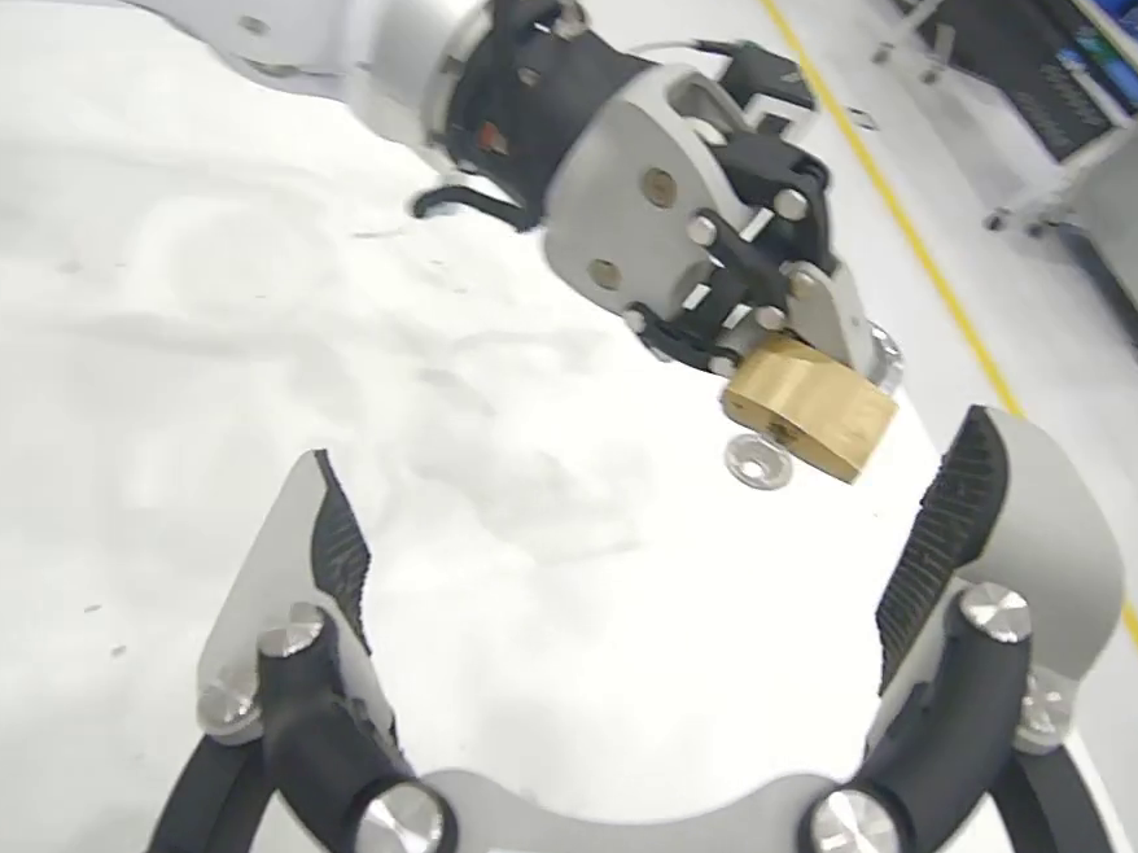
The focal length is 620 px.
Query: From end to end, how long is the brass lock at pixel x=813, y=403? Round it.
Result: 5 centimetres.
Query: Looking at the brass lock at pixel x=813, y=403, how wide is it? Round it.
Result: 3 centimetres.
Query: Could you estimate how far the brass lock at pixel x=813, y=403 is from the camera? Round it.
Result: 18 centimetres.
